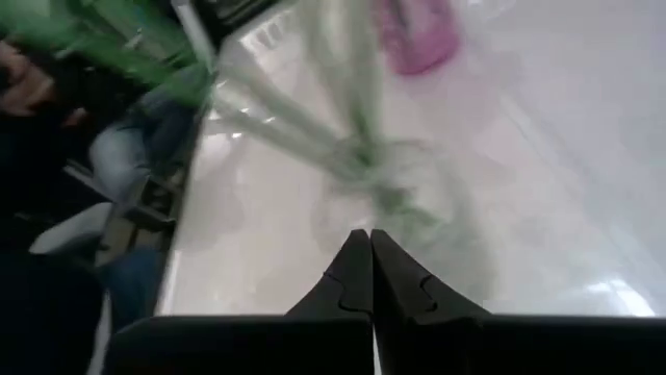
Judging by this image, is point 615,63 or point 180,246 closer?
point 615,63

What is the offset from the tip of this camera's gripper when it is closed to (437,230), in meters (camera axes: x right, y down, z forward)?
(0.054, 0.008, 0.107)

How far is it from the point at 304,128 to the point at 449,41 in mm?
162

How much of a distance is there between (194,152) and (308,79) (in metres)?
0.19

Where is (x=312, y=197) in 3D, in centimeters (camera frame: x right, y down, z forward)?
(-2.1, 0.7, 29.2)

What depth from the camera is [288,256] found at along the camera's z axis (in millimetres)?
267

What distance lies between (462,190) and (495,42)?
0.15m

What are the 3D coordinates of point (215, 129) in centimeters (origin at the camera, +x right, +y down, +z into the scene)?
(-16.8, -8.2, 46.5)

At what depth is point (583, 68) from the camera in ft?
0.75

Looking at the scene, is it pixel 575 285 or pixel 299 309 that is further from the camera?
pixel 575 285

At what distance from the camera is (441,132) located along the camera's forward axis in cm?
26.0

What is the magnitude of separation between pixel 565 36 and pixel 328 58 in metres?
0.25

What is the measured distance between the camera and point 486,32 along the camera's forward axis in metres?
0.30

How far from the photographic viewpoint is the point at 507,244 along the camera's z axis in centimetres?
18.9

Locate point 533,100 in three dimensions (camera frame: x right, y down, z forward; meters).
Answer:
(0.138, -0.062, 0.235)

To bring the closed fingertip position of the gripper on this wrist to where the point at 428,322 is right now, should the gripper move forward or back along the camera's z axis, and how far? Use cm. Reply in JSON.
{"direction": "back", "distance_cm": 5.4}

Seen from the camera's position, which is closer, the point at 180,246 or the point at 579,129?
the point at 579,129

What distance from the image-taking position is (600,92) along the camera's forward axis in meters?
0.21

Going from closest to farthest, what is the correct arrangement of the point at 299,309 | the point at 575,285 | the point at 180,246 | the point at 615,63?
the point at 299,309
the point at 575,285
the point at 615,63
the point at 180,246

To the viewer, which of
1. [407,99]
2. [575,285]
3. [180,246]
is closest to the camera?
[575,285]

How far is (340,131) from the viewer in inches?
12.76

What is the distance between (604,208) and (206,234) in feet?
1.05

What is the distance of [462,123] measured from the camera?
0.836ft

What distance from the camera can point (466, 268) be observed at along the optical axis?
0.19 meters

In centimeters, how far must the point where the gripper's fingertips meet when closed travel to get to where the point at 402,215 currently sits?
13.1

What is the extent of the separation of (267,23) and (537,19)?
0.46m

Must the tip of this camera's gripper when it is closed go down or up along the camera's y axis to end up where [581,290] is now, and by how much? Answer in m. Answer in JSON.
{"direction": "down", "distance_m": 0.030}
